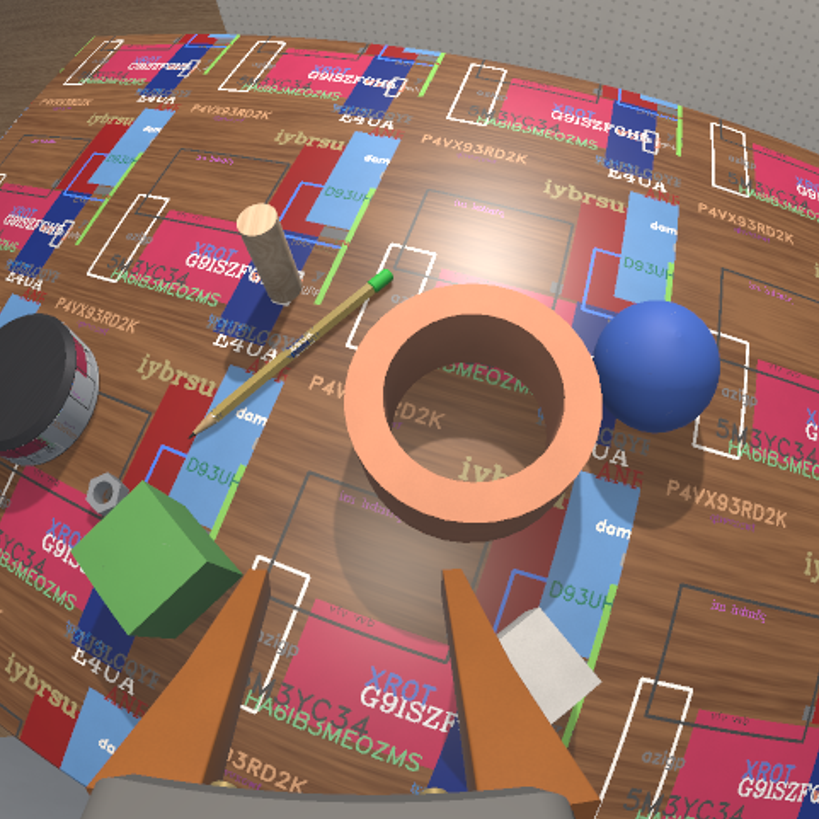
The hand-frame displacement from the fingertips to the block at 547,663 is 71 mm right, 51 mm down and 13 mm forward.
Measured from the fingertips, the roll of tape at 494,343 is 143 mm away.
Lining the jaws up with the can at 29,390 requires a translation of 180 mm left and 25 mm up.
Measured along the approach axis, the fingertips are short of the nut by 106 mm.
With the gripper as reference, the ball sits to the right.
